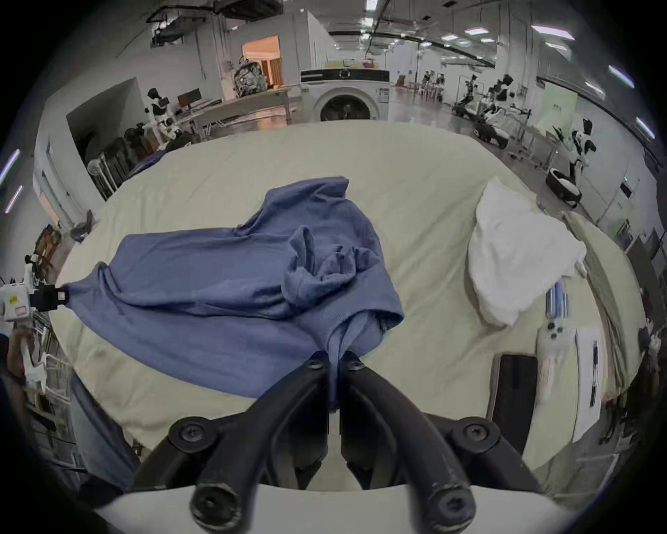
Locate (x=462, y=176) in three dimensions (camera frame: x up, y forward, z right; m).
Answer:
(0.238, 0.410, 0.337)

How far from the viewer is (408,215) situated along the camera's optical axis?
0.321 metres

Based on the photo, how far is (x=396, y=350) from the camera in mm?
202

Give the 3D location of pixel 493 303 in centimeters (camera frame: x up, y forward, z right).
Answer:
(-4.7, 19.8, 20.6)

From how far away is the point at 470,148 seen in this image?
0.560 metres

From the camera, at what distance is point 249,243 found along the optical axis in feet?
0.952

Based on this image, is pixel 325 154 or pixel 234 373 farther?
pixel 325 154

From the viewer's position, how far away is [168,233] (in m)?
0.319

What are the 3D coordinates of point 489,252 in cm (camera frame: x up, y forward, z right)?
(2.3, 24.1, 24.0)

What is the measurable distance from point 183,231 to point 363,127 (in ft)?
2.264

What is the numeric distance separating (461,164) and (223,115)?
1.458 meters

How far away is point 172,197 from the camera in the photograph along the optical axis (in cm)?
43.5

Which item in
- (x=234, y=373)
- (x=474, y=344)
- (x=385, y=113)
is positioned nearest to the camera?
(x=234, y=373)

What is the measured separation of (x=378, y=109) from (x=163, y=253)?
1.421 meters

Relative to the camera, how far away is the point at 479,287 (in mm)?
213

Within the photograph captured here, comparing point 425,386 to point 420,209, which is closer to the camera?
point 425,386

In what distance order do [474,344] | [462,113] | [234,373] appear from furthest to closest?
[462,113], [474,344], [234,373]

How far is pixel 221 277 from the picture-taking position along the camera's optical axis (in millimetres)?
254

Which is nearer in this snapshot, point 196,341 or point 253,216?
point 196,341

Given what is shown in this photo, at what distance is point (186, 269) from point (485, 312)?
448 mm

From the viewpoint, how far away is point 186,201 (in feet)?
1.341

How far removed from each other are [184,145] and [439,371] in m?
4.337

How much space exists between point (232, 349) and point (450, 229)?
36.1 centimetres
